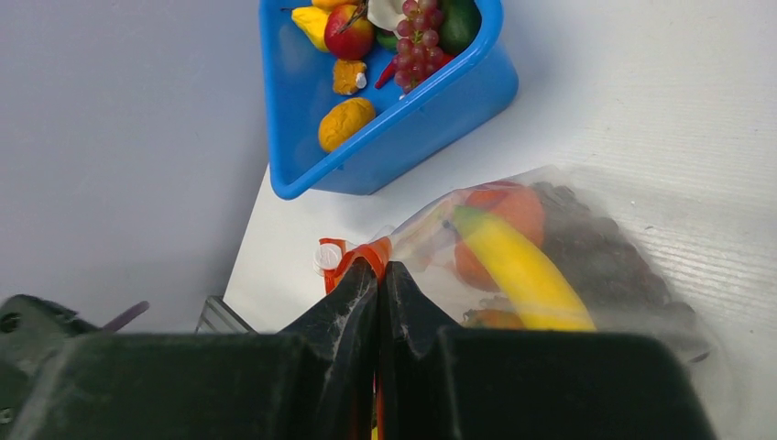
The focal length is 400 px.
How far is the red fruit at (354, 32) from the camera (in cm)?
57.6
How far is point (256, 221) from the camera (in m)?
0.725
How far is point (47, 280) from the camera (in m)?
0.595
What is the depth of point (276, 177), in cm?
46.9
